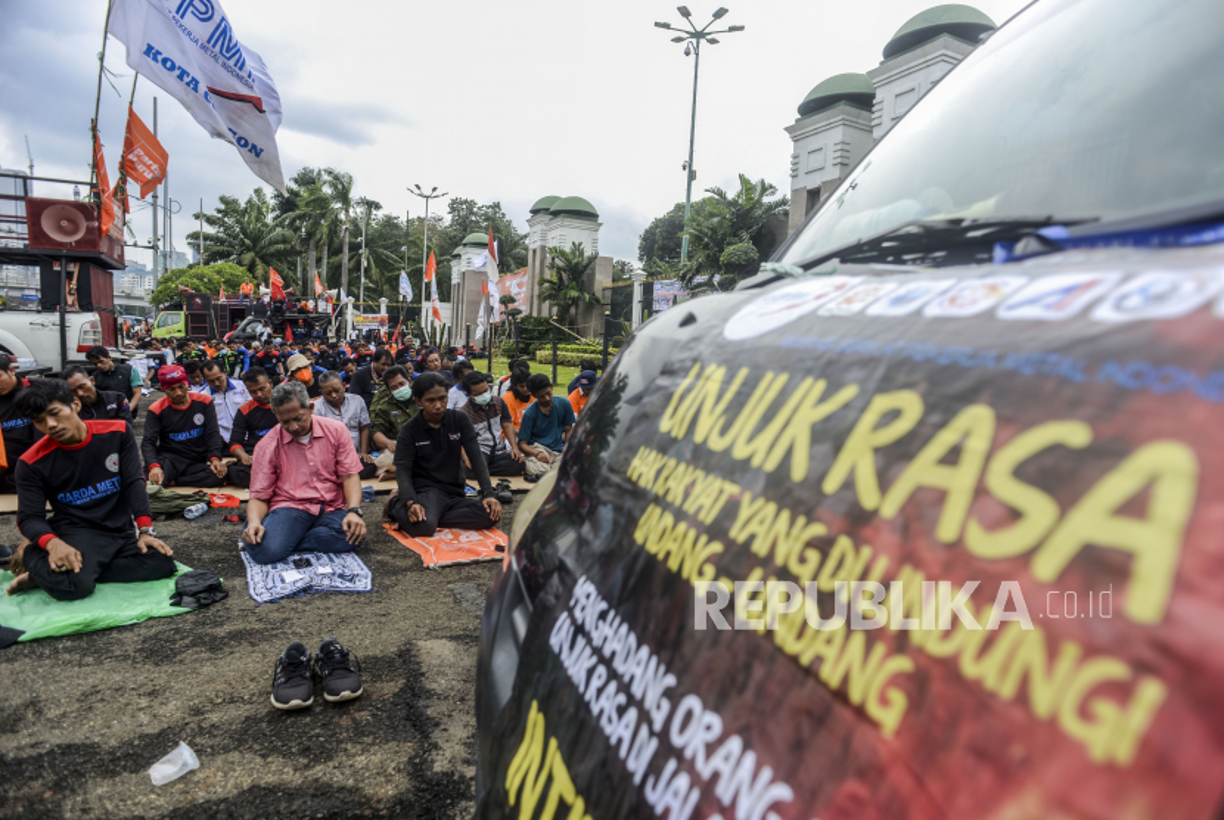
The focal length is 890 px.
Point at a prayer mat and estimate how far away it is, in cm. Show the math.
Position in the image: (306, 575)
Edge pixels: (247, 580), (369, 572)
Size in pixels = √((369 − 247)² + (580 − 572)²) = 122 px
Actual size ≈ 68.0 cm
Distance from the camera = focal length × actual size ÷ size in pixels = 890 × 68.0 ÷ 122 = 496.1 cm
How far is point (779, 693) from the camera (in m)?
2.235
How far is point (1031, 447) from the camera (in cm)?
214.5
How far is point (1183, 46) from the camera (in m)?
2.640
